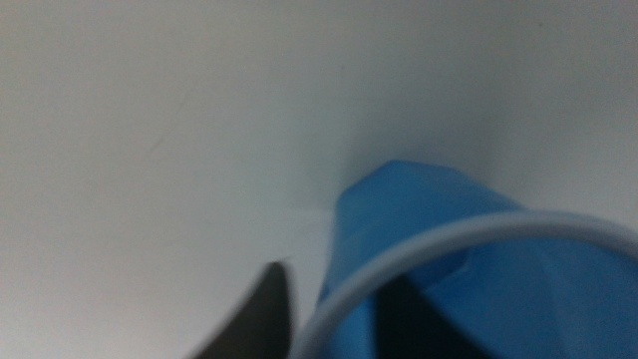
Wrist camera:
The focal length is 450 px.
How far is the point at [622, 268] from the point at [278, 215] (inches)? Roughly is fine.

5 in

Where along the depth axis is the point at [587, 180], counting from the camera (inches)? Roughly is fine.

6 in

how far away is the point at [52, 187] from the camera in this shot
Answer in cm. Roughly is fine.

14 cm

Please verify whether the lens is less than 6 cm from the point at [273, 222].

no

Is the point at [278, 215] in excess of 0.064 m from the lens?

yes

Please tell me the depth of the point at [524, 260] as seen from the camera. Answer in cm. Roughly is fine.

16 cm

